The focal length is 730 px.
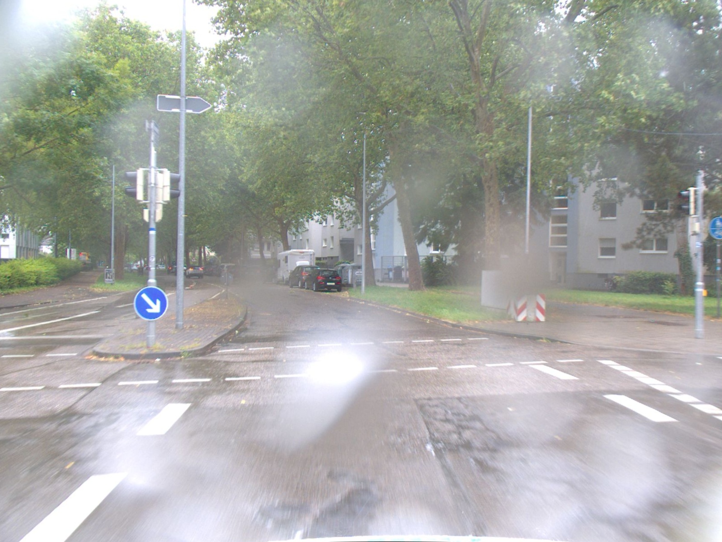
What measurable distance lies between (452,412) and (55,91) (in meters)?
22.4

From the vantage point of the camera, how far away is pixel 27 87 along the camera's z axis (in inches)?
939

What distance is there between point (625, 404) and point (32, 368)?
28.4 ft

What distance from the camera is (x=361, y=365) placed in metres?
11.5

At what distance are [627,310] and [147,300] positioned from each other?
16.2 metres

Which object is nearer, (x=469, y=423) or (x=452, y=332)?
(x=469, y=423)

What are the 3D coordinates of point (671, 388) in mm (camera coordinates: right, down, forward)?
(3989, 1439, 9226)

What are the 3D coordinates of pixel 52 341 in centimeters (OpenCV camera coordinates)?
(-545, 119, 1309)

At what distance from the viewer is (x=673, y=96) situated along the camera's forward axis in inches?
809

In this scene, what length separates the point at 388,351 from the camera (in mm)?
13867

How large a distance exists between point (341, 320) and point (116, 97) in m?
13.9

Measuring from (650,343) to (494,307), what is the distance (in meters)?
7.00

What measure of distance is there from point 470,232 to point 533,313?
27.4 metres

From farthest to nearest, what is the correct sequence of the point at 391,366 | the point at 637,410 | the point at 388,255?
1. the point at 388,255
2. the point at 391,366
3. the point at 637,410

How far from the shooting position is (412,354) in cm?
1321

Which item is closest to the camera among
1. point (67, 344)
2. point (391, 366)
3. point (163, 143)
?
point (391, 366)

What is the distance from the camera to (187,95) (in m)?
17.7

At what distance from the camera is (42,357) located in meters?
13.1

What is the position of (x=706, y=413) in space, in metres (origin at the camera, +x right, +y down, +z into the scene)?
(3.67, 1.44, 7.63)

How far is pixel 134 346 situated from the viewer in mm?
13641

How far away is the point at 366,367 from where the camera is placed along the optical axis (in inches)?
448

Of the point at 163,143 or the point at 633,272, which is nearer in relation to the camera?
the point at 633,272

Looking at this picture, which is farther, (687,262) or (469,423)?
(687,262)
